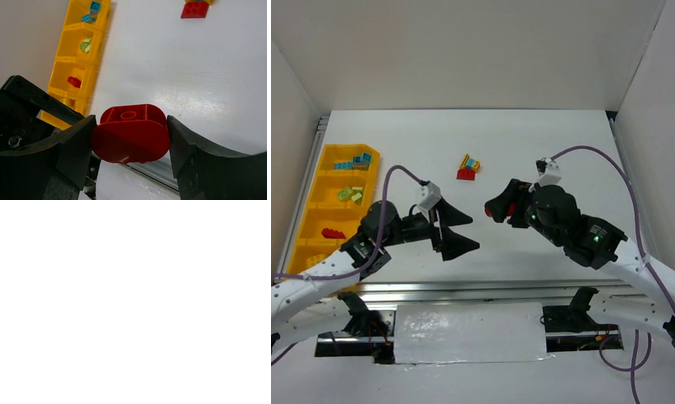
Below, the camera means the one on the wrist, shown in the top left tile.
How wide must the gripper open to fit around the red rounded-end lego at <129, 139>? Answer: ~5.9 centimeters
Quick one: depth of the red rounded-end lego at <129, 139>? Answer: ~12.2 centimeters
